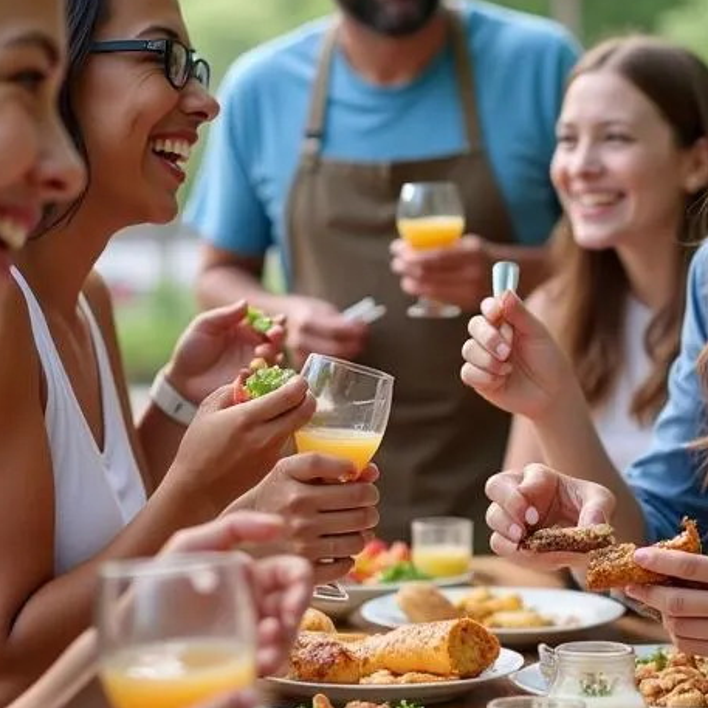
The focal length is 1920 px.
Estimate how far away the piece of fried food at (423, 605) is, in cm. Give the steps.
Edge pixels: (399, 606), (455, 606)
Real size: about 11.4 cm
Apparent size = 455 - 399 = 56 px
Distance from the camera = focal length * real size / apparent size = 1920 * 11.4 / 56 = 390.9 cm
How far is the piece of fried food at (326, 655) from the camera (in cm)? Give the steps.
Edge pixels: (290, 660), (361, 660)
Real size: about 12.4 cm
Apparent size = 361 - 290 = 71 px
Distance from the camera = focal length * real size / apparent size = 1920 * 12.4 / 71 = 335.3 cm
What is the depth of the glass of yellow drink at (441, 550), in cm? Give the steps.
Edge pixels: (441, 517), (441, 583)
Real size: about 15.7 cm
Apparent size = 583 - 517 = 66 px
Distance from the camera = focal length * real size / apparent size = 1920 * 15.7 / 66 = 456.7 cm
